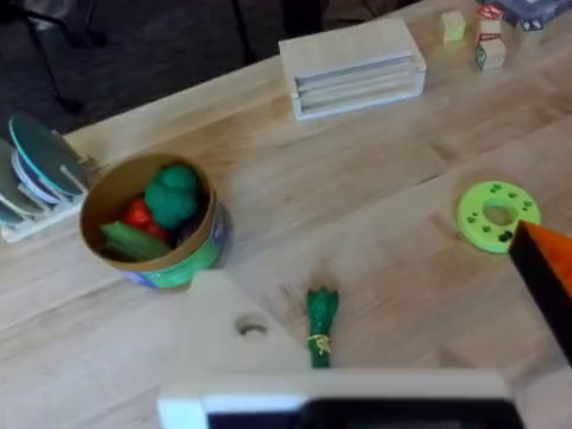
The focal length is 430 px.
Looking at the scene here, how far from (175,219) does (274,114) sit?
0.242m

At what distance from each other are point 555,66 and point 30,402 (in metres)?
0.783

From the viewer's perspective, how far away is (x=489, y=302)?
448 mm

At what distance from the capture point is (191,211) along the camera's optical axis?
1.533ft

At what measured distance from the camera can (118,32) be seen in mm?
2288

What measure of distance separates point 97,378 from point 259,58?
182.3cm

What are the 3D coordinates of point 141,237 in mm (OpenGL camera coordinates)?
(-150, -24, -461)

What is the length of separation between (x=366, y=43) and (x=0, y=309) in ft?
1.882

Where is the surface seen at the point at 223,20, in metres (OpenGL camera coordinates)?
(-0.315, 0.982, -2.234)

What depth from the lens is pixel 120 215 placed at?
510 mm

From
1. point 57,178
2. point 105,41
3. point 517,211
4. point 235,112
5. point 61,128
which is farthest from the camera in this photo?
point 105,41

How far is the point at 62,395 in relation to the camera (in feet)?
1.522

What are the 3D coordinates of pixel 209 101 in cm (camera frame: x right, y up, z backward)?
(-11.5, 16.9, -66.2)

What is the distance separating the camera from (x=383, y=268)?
484 mm

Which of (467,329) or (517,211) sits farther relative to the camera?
(517,211)

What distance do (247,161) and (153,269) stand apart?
21.7cm

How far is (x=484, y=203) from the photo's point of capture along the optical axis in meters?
0.487

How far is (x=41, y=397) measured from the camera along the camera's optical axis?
46.6 cm

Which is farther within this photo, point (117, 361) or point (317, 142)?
point (317, 142)

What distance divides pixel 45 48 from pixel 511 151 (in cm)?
244.6

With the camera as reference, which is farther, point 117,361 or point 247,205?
point 247,205

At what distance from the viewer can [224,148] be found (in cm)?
61.0

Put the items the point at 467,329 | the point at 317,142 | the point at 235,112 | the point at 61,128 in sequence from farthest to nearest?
1. the point at 61,128
2. the point at 235,112
3. the point at 317,142
4. the point at 467,329
